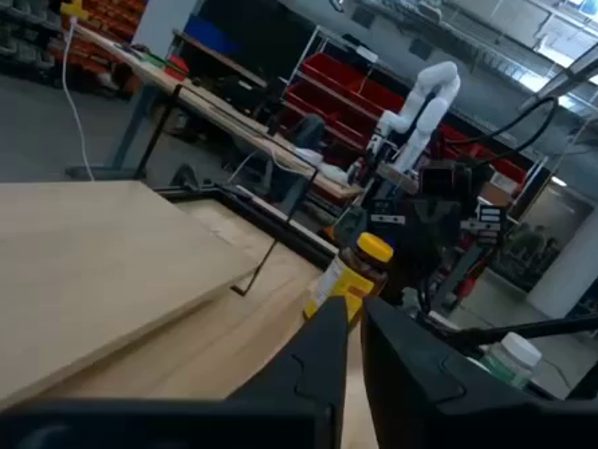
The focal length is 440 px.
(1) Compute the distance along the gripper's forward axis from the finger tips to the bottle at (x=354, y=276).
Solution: Only counting the approach direction, the bottle at (x=354, y=276) is forward of the fingertip plane by 402 mm.
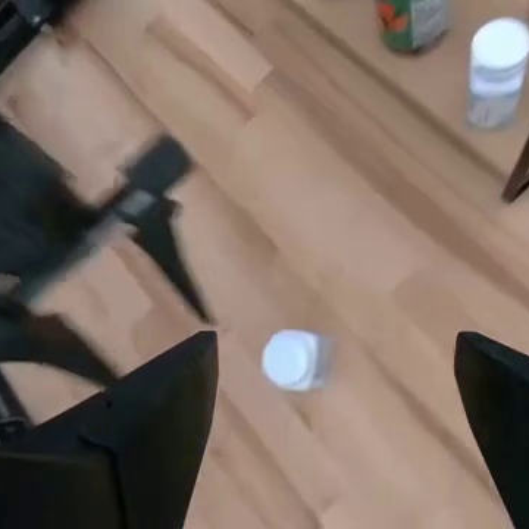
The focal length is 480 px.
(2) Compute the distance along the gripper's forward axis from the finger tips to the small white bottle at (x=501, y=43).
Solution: Only counting the approach direction, the small white bottle at (x=501, y=43) is forward of the fingertip plane by 269 mm.
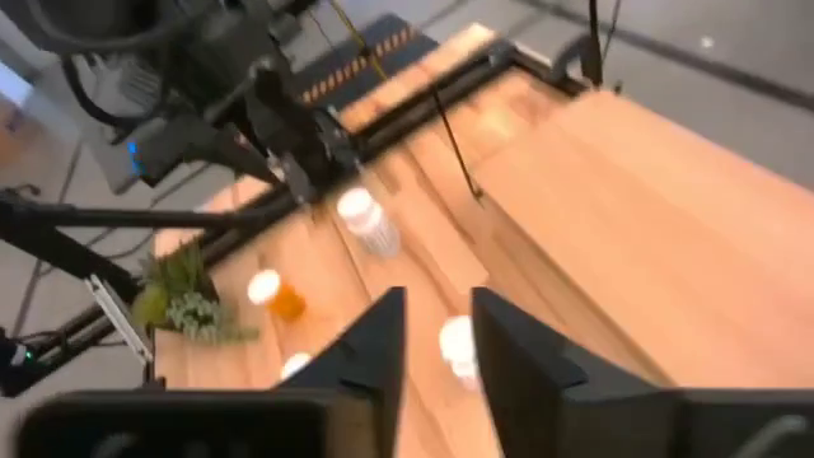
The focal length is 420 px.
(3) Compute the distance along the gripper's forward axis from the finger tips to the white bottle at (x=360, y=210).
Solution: Only counting the approach direction, the white bottle at (x=360, y=210) is forward of the fingertip plane by 372 mm.
